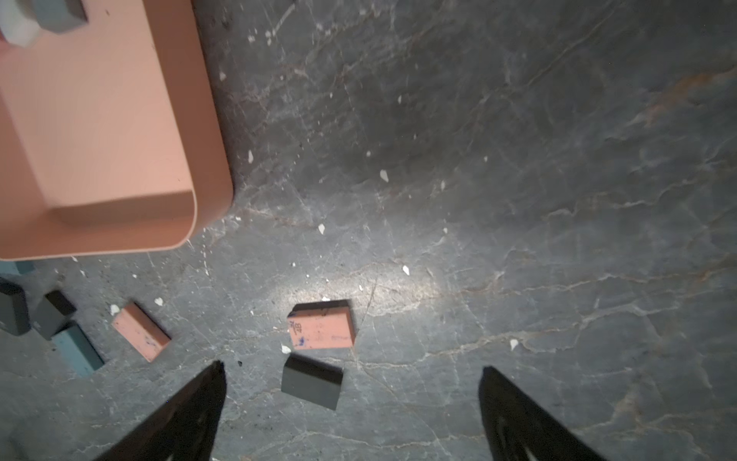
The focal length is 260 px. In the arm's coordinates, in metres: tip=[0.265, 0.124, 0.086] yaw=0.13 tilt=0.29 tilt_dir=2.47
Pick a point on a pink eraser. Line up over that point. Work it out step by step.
Pink eraser: at (321, 329)
Spot straight below the gripper: (382, 281)
Error right in the picture ≈ -0.040 m
Error up in the picture ≈ -0.033 m
Picture right, in the arm's axes = (cos(yaw), sin(yaw)) = (cos(0.13), sin(0.13)) = (0.992, 0.130)
Picture up, in the arm's axes = (-sin(yaw), cos(yaw)) = (-0.130, 0.992)
Move = error right · picture right + error up · picture up = -0.040 · (0.992, 0.130) + (-0.033) · (-0.130, 0.992) = (-0.035, -0.038) m
Goal = tip + move = (0.265, 0.124) + (-0.035, -0.038) = (0.230, 0.086) m
Length of the move = √((-0.035)² + (-0.038)²) = 0.052 m
Lined up already (within 0.02 m)? 0.052 ≥ 0.02, so no
